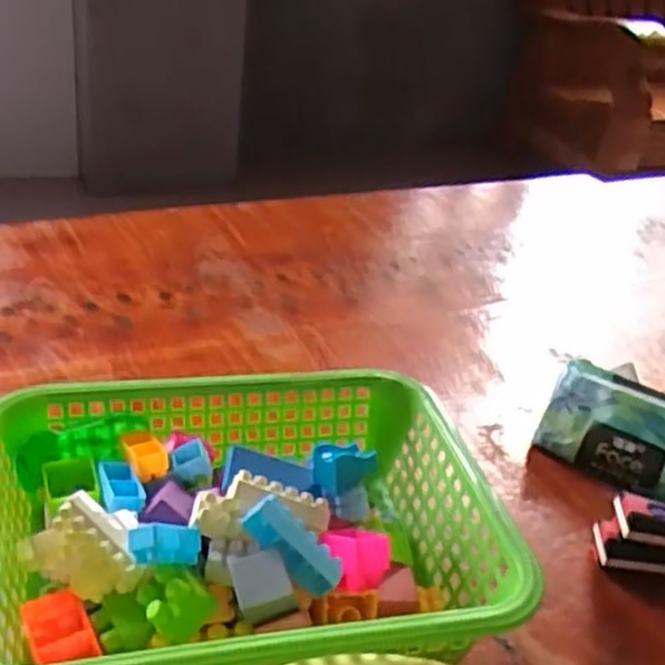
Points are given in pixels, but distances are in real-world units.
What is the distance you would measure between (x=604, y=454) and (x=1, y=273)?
0.578m

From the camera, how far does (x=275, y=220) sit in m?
0.978

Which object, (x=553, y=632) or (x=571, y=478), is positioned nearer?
(x=553, y=632)

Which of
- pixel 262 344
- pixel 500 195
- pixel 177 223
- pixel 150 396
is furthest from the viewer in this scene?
pixel 500 195

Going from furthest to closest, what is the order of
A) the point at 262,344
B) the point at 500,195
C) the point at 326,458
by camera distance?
the point at 500,195, the point at 262,344, the point at 326,458

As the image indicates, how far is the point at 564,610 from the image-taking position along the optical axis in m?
0.533

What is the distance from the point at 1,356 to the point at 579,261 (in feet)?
3.234

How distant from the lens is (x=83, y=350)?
709 millimetres

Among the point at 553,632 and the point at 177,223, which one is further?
the point at 177,223

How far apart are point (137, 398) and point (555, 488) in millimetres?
326

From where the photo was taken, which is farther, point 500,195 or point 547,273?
point 547,273

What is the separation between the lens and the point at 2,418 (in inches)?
20.17

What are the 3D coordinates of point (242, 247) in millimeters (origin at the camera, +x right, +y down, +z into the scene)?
(-99, -94, 903)

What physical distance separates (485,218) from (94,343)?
2.219 feet

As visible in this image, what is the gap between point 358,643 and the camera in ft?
1.330

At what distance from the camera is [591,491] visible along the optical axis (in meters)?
0.644

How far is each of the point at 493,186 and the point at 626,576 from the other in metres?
0.740

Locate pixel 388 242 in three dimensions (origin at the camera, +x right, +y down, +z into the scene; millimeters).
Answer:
(64, -104, 947)

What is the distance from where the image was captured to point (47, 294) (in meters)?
0.781

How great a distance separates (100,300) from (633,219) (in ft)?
3.050

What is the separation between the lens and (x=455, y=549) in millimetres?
508

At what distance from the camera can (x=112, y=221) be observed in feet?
2.905

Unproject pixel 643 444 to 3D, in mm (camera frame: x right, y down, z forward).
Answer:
(231, 83, 628)
